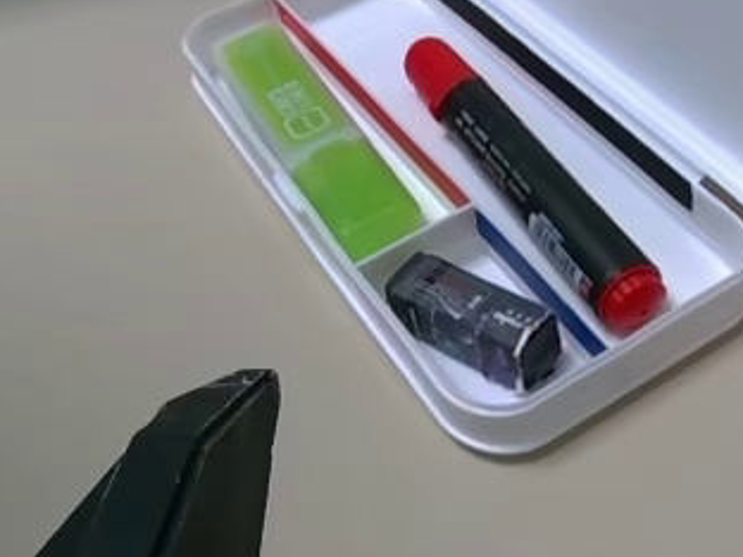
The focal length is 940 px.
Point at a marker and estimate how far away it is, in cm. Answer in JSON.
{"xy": [589, 248], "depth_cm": 22.2}
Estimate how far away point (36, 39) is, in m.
0.340
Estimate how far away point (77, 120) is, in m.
0.308
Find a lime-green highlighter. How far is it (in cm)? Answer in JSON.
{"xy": [334, 165], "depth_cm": 25.5}
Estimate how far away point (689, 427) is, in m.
0.210
